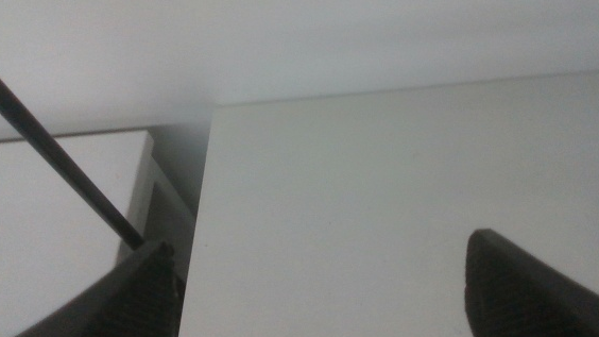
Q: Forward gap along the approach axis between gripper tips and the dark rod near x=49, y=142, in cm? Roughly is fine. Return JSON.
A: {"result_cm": 29}
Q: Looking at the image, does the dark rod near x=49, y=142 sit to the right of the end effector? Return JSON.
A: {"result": false}
